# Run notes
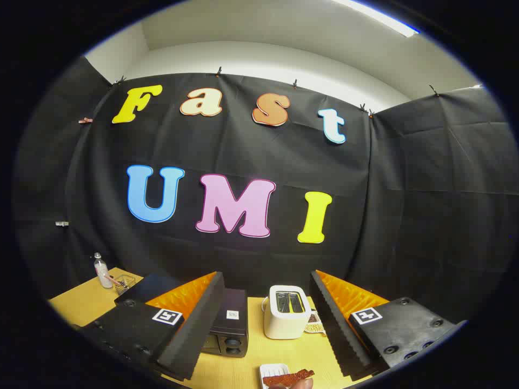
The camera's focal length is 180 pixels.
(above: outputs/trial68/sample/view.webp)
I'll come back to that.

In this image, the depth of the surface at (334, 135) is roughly 35.6 inches.
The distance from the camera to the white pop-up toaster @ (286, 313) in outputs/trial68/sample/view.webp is 14.8 inches.
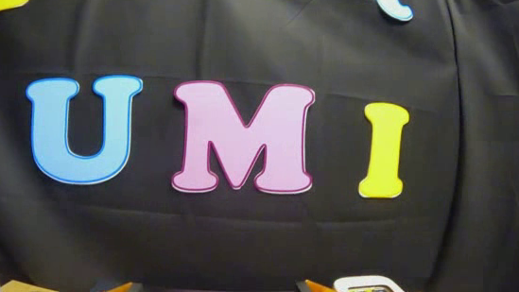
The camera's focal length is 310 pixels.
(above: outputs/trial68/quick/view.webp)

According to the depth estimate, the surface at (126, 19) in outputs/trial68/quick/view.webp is 28.0 inches from the camera.
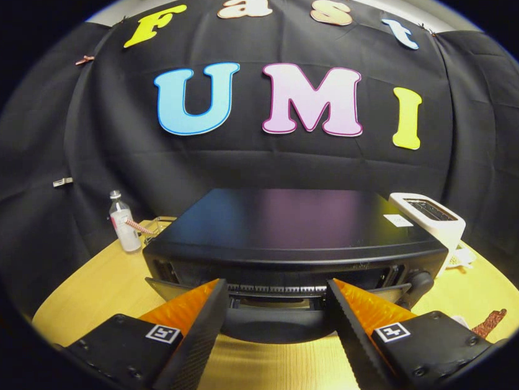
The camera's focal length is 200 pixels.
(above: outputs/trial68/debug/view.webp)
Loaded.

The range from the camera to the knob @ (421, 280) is 5.4 inches.
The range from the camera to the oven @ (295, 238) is 7.5 inches.
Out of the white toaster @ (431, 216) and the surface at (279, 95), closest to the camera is the white toaster @ (431, 216).
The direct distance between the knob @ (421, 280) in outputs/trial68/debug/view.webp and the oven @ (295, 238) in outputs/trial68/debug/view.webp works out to 5.8 inches.
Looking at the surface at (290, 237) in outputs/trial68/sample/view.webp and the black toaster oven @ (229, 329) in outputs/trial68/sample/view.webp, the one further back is the surface at (290, 237) in outputs/trial68/sample/view.webp.
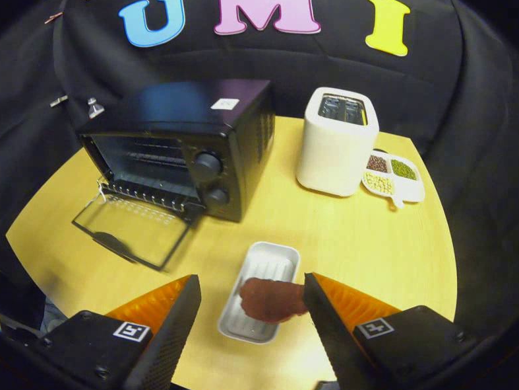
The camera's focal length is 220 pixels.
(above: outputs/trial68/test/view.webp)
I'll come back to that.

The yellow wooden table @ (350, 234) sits 13.2 inches from the camera.
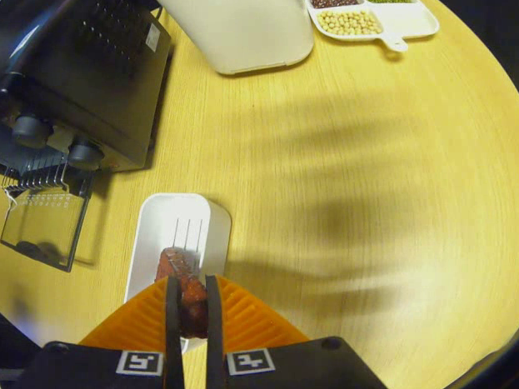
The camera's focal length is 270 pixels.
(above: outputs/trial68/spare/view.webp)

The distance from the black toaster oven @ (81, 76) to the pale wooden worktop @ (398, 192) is 11.7 inches.
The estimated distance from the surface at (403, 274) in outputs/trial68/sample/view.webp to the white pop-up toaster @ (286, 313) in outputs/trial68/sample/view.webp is 28.3 inches.
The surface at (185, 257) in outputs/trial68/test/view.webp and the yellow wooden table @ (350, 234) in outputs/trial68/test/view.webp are 10.7 inches apart.
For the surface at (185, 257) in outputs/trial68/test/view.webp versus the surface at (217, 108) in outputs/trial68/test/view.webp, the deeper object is the surface at (185, 257) in outputs/trial68/test/view.webp.
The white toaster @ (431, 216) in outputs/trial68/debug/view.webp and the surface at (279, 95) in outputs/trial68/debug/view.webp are 23.7 inches apart.
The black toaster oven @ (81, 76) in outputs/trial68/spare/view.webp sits 7.1 inches from the camera.
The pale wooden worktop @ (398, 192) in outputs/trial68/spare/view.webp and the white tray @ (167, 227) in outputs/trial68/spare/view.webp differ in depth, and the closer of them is the pale wooden worktop.
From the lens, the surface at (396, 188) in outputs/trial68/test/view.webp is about 15.2 inches away.
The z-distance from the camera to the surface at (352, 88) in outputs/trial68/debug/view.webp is 23.0 inches.
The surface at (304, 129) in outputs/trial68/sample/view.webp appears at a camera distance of 34.8 inches.
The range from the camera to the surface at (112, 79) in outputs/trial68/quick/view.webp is 27.6 inches.
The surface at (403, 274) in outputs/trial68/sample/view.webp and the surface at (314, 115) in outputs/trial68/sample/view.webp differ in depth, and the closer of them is the surface at (403, 274) in outputs/trial68/sample/view.webp.
